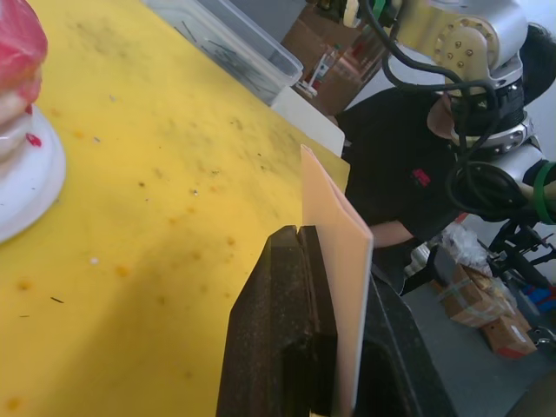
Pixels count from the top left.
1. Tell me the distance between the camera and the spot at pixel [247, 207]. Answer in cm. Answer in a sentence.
Along the camera's viewing axis, the spot at pixel [247, 207] is 24.5cm out.
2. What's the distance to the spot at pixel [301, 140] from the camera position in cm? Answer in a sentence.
The depth of the spot at pixel [301, 140] is 40.5cm.
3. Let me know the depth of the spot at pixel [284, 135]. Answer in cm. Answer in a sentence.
The spot at pixel [284, 135] has a depth from the camera of 38.3cm.
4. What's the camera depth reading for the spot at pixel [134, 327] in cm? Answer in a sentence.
By my estimate, the spot at pixel [134, 327] is 13.8cm from the camera.
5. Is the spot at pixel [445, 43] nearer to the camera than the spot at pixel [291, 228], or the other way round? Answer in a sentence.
Measured from the camera, the closer of the spot at pixel [291, 228] and the spot at pixel [445, 43] is the spot at pixel [291, 228].
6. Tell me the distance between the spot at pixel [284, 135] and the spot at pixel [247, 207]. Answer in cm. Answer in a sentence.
The vector from the spot at pixel [284, 135] to the spot at pixel [247, 207] has a length of 16.3cm.
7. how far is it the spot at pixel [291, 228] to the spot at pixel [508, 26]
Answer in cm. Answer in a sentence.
Going straight from the spot at pixel [291, 228] to the spot at pixel [508, 26] covers 29.0cm.
